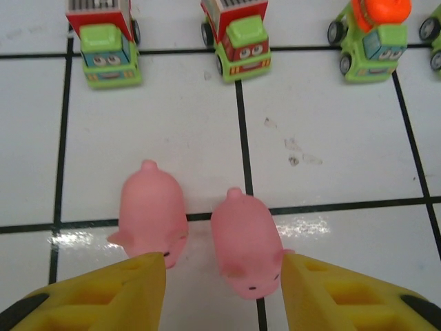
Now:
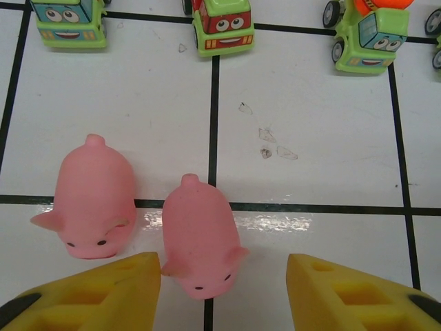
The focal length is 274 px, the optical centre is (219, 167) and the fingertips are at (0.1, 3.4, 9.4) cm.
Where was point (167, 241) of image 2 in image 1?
[219, 248]
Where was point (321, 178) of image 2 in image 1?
[345, 179]
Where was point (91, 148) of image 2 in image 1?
[146, 172]
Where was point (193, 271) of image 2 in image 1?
[247, 273]
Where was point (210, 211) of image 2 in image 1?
[257, 218]
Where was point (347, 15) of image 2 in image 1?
[351, 32]
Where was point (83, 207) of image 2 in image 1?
[148, 224]
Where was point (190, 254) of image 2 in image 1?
[242, 258]
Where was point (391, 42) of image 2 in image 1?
[394, 52]
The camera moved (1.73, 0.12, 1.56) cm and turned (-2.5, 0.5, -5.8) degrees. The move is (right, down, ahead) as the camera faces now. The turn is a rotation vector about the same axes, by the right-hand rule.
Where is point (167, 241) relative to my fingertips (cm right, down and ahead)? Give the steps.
In image 1: (219, 248)
Lens distortion: small
Without the rotation = (219, 248) rotated by (2.5, -0.5, 5.8) degrees = (209, 235)
Disparity in x = 209 − 167 = 42 px
Pixels from centre = 209 − 219 = -10 px
Depth = (focal length × move right − pixels from centre × move ahead) / disparity = (274 × 1.73 − (-10) × 1.56) / 42 = (474.02 − (-15.6)) / 42 = 489.62 / 42 = 11.7 cm
Right of the camera = (x − centre x) × depth / focal length = (167 − 219) × 11.7 / 274 = -2.2 cm
Down from the camera = (y − centre y) × depth / focal length = (241 − 167) × 11.7 / 274 = 3.2 cm
From the fingertips = (right, down, depth) − fingertips = (-2.2, 3.2, 11.7) − (0.1, 3.4, 9.4) = (-2.3, -0.2, 2.3) cm
Between the fingers? no
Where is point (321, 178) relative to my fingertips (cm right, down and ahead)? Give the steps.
In image 1: (345, 179)
Lens distortion: small
Without the rotation = (345, 179) rotated by (2.5, -0.5, 5.8) degrees = (341, 180)
Disparity in x = 341 − 321 = 20 px
Pixels from centre = 341 − 219 = 122 px
Depth = (focal length × move right − pixels from centre × move ahead) / disparity = (274 × 1.73 − 122 × 1.56) / 20 = (474.02 − 190.32) / 20 = 283.7 / 20 = 14.2 cm
Right of the camera = (x − centre x) × depth / focal length = (321 − 219) × 14.2 / 274 = 5.3 cm
Down from the camera = (y − centre y) × depth / focal length = (178 − 167) × 14.2 / 274 = 0.6 cm
From the fingertips = (right, down, depth) − fingertips = (5.3, 0.6, 14.2) − (0.1, 3.4, 9.4) = (5.2, -2.8, 4.8) cm
Between the fingers? no
